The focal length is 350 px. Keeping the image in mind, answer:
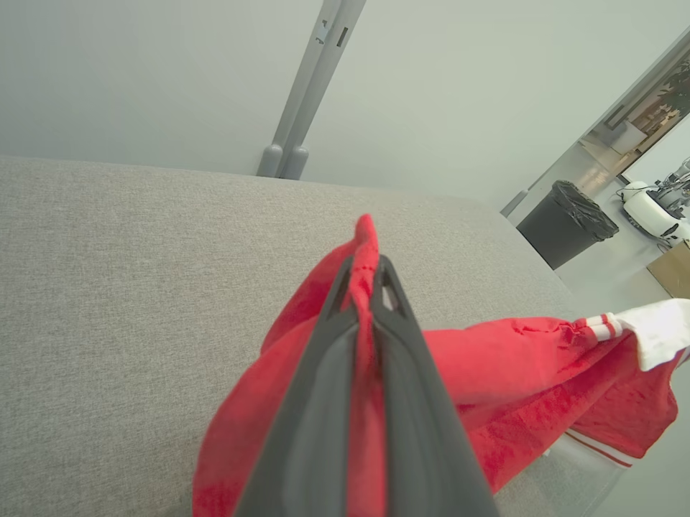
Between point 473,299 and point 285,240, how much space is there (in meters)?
0.265

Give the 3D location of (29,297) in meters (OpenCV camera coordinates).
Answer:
(-0.224, 0.028, 0.249)

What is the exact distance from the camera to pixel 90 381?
0.234 meters

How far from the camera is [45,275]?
26.3 centimetres

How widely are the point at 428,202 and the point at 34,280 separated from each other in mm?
555

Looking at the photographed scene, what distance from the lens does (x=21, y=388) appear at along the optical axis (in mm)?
215

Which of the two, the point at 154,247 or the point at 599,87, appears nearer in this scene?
the point at 154,247

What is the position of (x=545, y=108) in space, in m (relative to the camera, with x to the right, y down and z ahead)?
(0.584, -0.436, 0.981)

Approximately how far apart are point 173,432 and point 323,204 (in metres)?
0.319

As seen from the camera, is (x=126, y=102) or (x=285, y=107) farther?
(x=285, y=107)

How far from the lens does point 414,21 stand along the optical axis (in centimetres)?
64.1

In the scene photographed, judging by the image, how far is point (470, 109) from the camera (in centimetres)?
87.8

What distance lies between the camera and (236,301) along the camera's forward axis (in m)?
0.317

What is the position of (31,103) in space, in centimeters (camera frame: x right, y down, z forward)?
(-47.2, -23.3, 51.2)

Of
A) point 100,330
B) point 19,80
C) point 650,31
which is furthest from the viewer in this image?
point 650,31

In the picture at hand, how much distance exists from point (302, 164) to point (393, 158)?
254 mm

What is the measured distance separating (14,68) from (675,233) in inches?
142.33

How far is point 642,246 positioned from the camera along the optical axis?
8.174 feet

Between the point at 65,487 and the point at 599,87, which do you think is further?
the point at 599,87

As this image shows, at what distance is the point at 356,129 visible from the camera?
79.9 centimetres

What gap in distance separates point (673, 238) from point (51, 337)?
140.21 inches

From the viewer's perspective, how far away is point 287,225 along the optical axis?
1.356 ft

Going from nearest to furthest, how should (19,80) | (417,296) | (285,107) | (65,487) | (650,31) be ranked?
(65,487)
(417,296)
(19,80)
(285,107)
(650,31)
